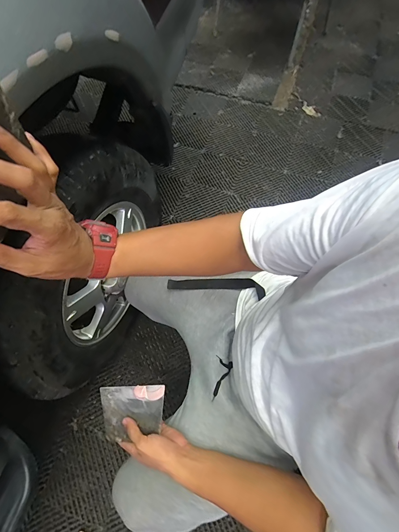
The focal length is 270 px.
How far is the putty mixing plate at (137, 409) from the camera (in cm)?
53.2
